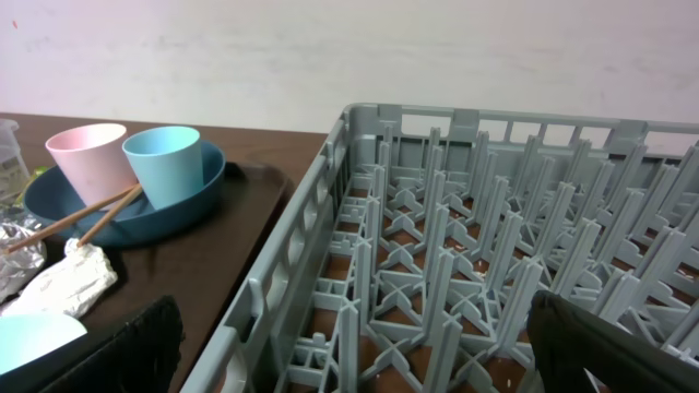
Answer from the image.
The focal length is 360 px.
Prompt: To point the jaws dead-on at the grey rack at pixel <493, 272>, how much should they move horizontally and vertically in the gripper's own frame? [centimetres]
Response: Move the gripper 12.2 cm right and 11.0 cm down.

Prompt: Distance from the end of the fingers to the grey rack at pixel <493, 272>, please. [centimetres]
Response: The gap is 23.7 cm.

